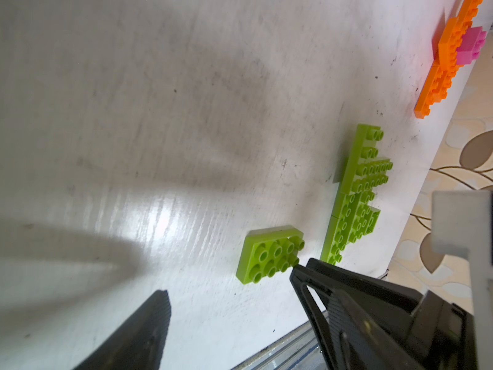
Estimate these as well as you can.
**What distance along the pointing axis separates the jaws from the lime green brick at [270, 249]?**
5.8cm

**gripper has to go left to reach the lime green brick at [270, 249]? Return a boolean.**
False

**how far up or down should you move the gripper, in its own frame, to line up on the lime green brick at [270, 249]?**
2.6cm down

